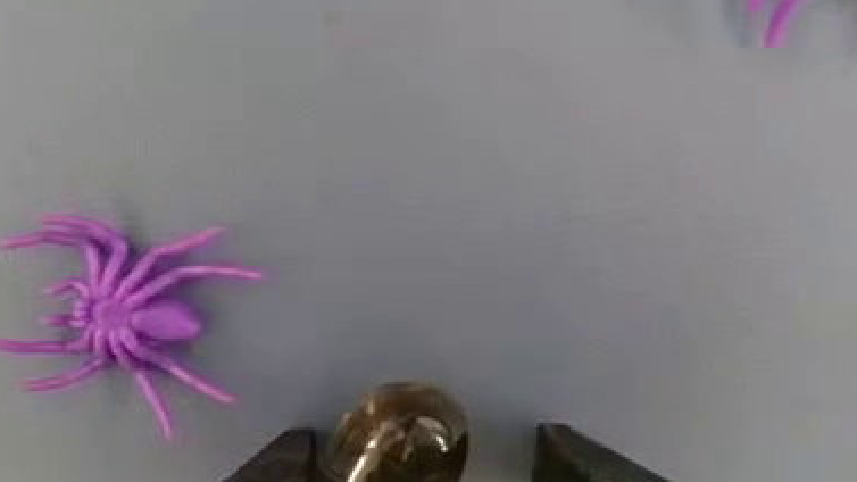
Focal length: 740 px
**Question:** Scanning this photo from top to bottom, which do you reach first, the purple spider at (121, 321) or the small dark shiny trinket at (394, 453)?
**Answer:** the purple spider

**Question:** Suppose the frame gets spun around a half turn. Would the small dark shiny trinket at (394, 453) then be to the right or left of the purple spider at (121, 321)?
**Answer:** left

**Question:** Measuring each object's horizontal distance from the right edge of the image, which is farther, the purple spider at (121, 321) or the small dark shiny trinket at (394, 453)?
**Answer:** the purple spider

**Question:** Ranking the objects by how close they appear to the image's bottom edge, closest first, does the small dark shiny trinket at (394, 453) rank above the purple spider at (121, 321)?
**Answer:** yes

